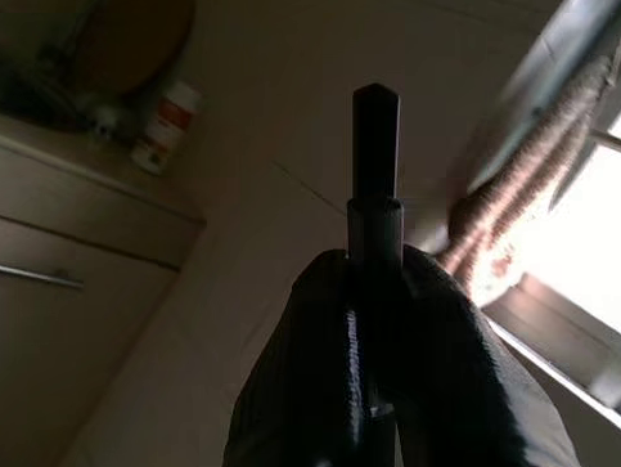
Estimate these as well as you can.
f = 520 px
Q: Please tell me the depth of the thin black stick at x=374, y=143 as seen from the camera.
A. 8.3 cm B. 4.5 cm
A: A. 8.3 cm
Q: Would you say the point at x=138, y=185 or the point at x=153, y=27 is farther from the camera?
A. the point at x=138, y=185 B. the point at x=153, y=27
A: B. the point at x=153, y=27
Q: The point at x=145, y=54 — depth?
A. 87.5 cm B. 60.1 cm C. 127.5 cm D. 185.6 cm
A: A. 87.5 cm
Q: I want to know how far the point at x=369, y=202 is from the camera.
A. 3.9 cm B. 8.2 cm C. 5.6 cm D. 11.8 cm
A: B. 8.2 cm
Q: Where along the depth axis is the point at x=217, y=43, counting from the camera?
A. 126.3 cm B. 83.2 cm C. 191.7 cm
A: B. 83.2 cm
